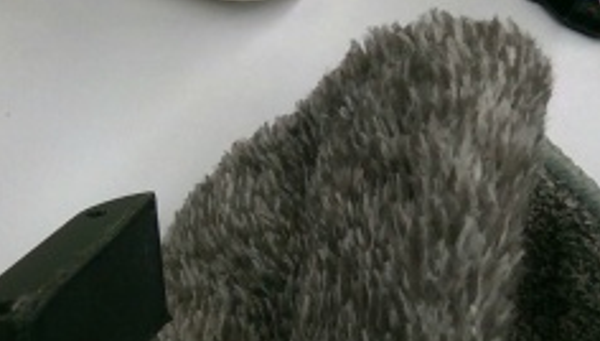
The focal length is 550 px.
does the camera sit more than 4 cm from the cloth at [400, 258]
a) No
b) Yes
b) Yes
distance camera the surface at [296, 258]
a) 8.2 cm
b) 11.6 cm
b) 11.6 cm
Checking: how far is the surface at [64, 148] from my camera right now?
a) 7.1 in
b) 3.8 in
a) 7.1 in
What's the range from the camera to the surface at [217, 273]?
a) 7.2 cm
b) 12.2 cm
b) 12.2 cm
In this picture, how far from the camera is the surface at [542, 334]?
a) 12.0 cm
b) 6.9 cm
a) 12.0 cm
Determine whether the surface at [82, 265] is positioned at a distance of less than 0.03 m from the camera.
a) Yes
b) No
b) No
